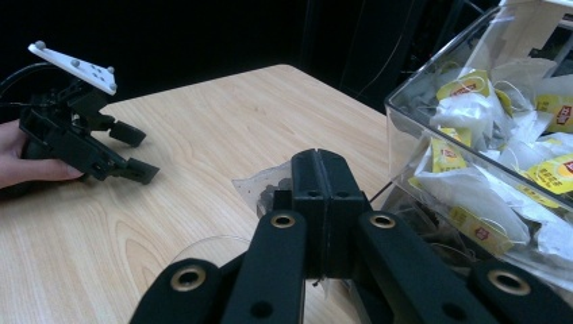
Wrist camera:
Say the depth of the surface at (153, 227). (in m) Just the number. 0.308
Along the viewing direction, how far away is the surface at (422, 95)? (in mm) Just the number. 183
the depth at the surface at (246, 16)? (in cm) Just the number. 113.3
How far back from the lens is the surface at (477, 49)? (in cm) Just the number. 20.0
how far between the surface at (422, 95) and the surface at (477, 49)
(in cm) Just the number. 6.1
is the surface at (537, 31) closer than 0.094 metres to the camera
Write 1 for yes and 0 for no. 0
